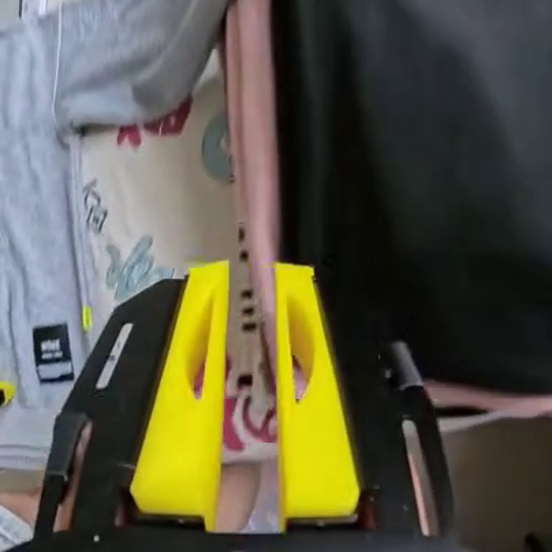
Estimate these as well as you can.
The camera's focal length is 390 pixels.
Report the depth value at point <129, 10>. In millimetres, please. 523 mm
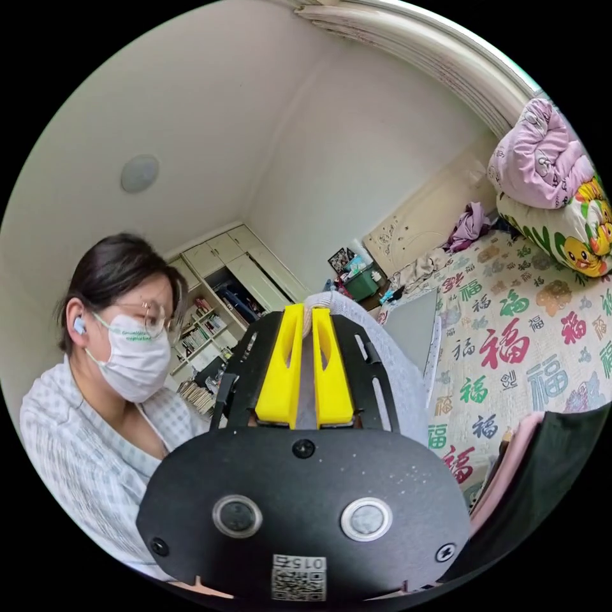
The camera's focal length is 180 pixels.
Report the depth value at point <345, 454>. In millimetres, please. 44 mm
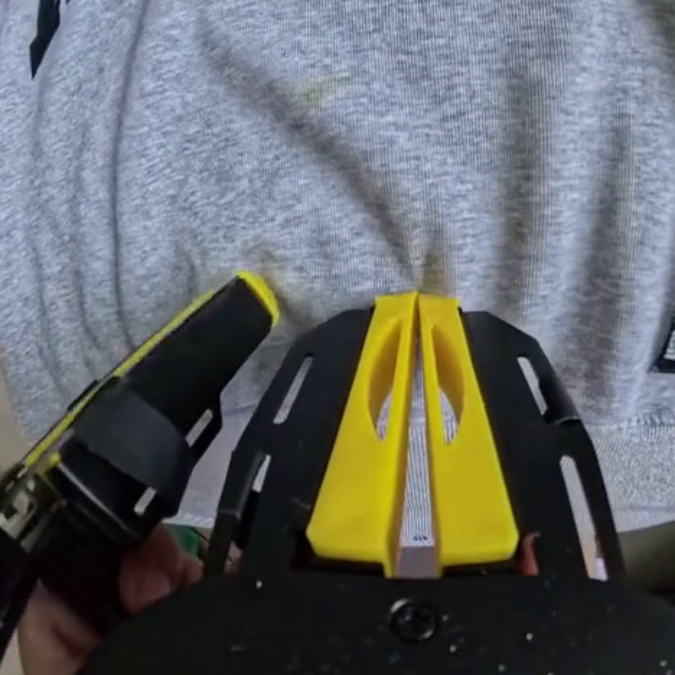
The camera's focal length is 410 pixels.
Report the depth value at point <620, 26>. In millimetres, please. 144 mm
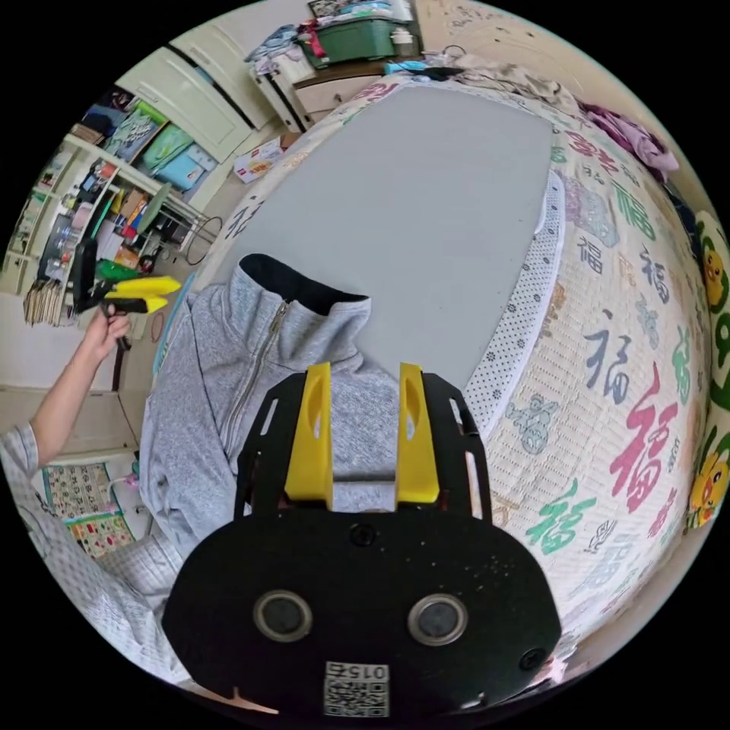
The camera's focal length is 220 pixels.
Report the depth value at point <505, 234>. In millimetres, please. 300 mm
